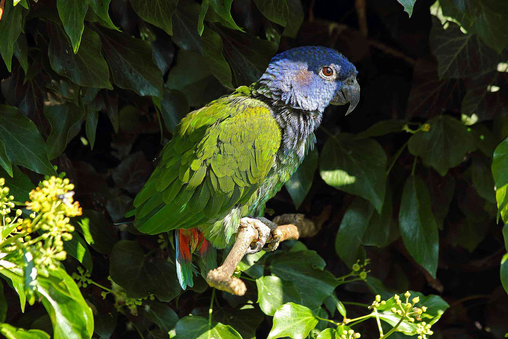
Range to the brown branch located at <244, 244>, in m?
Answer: 0.513
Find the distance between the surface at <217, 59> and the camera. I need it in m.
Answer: 0.580
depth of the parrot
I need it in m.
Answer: 0.542
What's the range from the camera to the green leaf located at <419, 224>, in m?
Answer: 0.657
